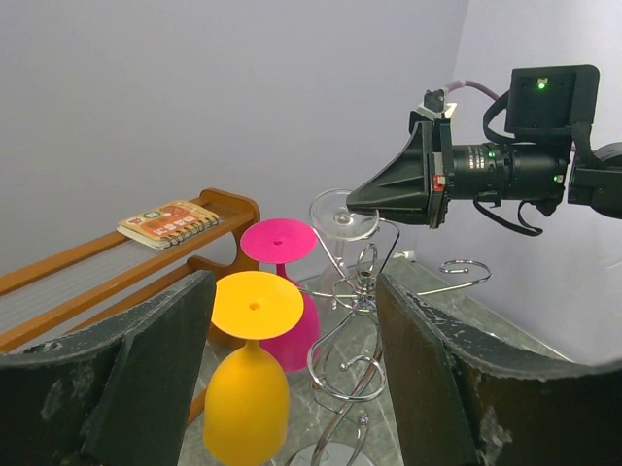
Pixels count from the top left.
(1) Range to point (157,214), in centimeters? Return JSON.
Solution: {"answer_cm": 50.4}
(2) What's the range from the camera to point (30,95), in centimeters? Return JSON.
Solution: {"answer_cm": 52.6}
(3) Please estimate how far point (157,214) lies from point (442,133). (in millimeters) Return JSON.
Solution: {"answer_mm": 365}
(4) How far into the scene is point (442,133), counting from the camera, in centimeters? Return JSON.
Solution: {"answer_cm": 37.8}
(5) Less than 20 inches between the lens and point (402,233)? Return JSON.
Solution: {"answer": false}
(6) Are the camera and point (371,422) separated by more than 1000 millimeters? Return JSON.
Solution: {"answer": false}
